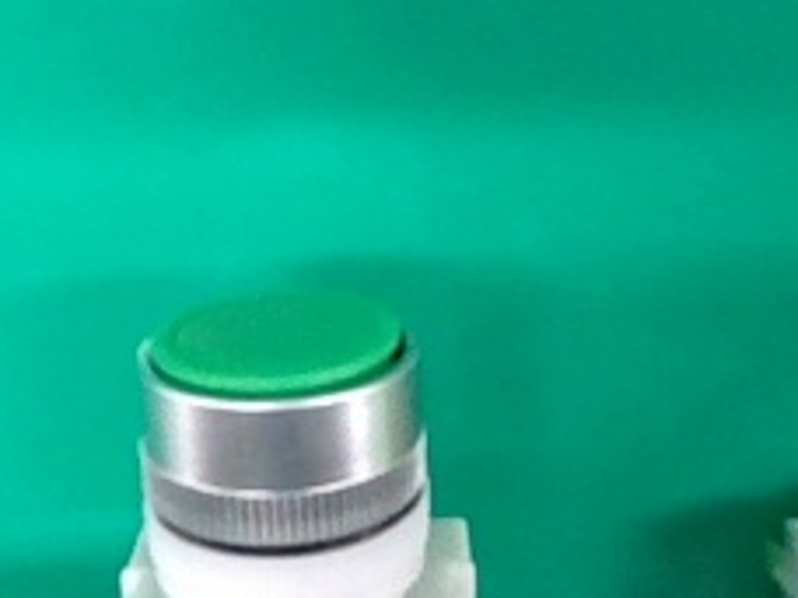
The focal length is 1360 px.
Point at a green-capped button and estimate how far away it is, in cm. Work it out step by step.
Location: (267, 347)
Edge pixels: (152, 344), (400, 344)
Size in the image = 400 - 152 = 248 px
Physical size ~ 2.4 cm
Distance = focal length * physical size / size in the image = 1360 * 2.4 / 248 = 13.2 cm
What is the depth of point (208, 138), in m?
0.156
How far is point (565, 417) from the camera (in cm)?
17.0
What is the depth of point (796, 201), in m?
0.159
